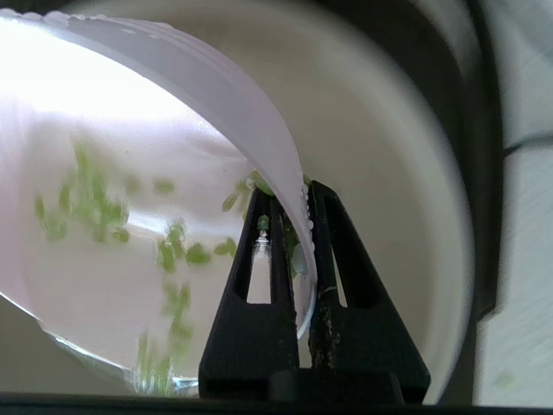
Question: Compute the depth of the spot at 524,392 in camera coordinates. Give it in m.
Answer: Somewhere near 0.330 m.

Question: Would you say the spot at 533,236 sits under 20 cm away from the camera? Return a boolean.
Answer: False

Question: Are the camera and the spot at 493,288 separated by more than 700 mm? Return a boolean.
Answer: False

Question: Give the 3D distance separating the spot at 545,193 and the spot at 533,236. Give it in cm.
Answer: About 3.8 cm, straight-line.

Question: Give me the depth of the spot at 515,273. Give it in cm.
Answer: Estimated at 33.4 cm.

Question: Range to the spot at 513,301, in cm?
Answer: 33.4 cm.

